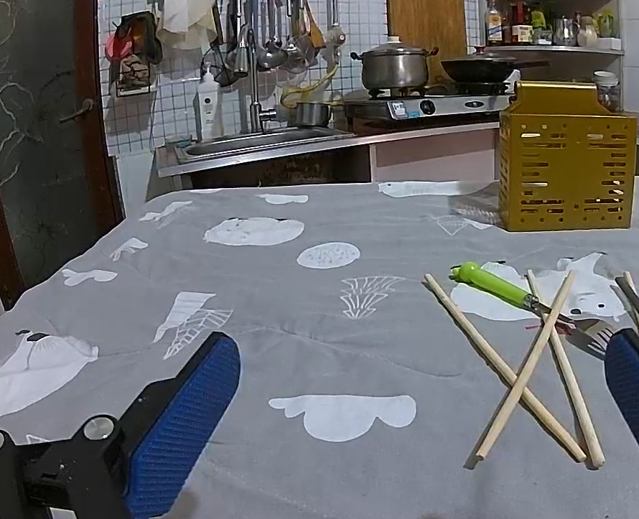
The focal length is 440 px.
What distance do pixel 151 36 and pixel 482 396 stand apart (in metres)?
1.541

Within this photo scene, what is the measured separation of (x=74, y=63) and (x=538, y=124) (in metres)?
1.621

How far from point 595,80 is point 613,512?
2238 mm

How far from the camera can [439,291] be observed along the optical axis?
33.8cm

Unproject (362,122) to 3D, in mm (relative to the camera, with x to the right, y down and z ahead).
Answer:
(145, -483, 1514)

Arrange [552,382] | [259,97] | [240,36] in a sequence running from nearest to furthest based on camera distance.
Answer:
1. [552,382]
2. [240,36]
3. [259,97]

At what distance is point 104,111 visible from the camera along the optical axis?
4.802ft

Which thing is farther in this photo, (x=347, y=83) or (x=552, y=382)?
(x=347, y=83)

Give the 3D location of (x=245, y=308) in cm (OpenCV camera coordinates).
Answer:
(-6.0, 3.9, 35.2)

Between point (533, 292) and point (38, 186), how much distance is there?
5.747 feet

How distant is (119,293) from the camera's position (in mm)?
386

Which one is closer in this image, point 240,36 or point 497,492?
point 497,492

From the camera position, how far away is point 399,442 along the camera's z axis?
205 millimetres

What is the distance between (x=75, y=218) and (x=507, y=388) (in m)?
1.735

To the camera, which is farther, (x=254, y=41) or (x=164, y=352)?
(x=254, y=41)

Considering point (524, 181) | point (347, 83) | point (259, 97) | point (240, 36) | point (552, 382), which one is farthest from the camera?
point (347, 83)

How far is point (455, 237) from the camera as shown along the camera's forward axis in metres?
0.445

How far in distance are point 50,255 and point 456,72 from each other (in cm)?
180.3

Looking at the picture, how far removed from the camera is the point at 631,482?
143 millimetres

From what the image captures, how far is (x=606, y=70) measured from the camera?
1728 millimetres

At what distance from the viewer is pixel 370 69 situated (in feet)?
4.797

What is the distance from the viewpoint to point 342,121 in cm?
164.2

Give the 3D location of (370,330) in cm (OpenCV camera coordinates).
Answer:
(3.4, 4.9, 30.4)
